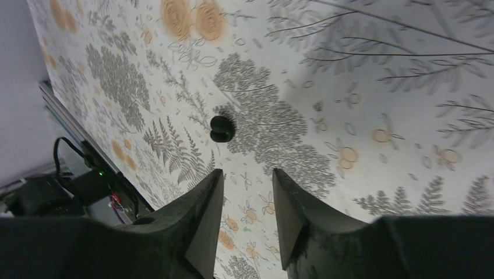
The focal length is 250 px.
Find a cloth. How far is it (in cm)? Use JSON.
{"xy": [349, 81], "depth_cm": 14.5}
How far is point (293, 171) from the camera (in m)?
0.20
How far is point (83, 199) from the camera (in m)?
0.47
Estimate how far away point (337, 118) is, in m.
0.16
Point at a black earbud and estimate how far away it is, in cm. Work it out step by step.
Position in the image: (222, 133)
Edges: (222, 116), (222, 142)
Apparent span = 142 - 116 = 26 px
Physical span ≈ 2.4 cm
Depth = focal length * physical span / apparent span = 250 * 2.4 / 26 = 23.1 cm
